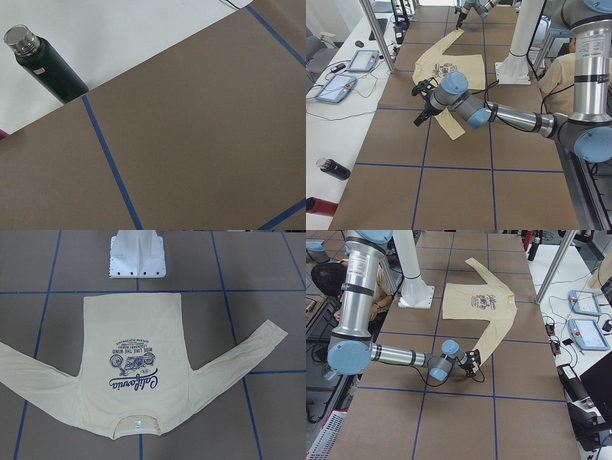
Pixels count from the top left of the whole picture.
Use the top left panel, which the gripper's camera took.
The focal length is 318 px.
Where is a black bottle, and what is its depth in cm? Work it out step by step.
Pixel: (48, 69)
Edge pixels: (31, 75), (57, 52)
Apparent span = √((57 - 31)² + (75 - 52)²) = 35 px
Actual span ≈ 6.9 cm
Depth = focal length × actual span / apparent span = 318 × 6.9 / 35 = 62.7 cm
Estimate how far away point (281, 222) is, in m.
0.480
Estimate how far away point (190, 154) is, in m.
0.556
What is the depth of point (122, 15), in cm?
90.1
